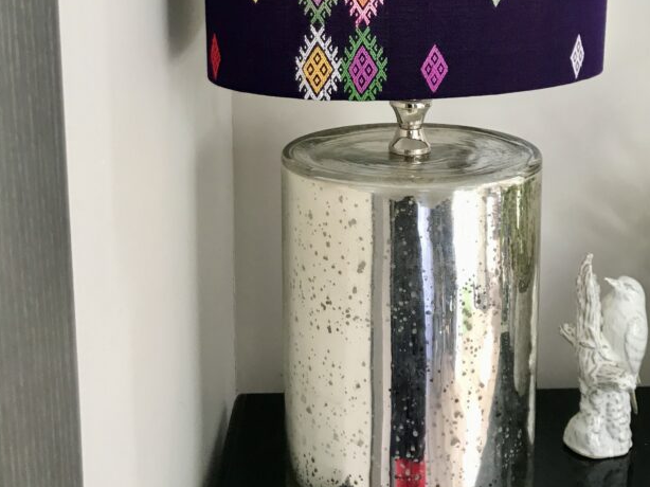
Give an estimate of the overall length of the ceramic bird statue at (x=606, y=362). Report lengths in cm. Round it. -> 16
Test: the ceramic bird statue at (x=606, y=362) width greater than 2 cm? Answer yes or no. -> yes
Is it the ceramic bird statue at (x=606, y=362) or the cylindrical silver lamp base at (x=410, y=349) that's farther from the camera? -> ceramic bird statue
